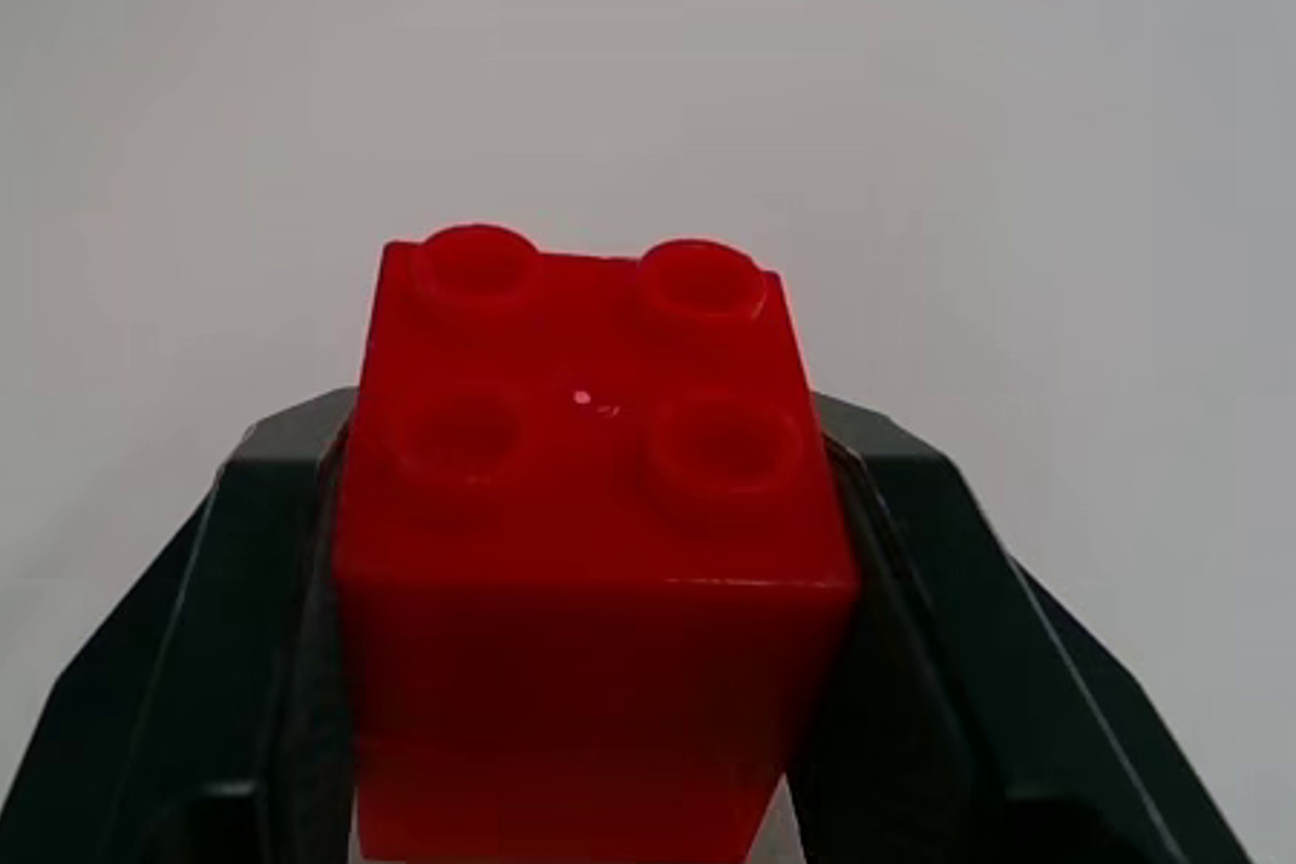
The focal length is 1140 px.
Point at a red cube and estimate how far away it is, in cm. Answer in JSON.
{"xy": [597, 577], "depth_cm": 6.5}
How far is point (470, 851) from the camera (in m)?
0.086
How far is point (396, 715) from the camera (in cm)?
7.4
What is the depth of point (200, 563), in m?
0.063
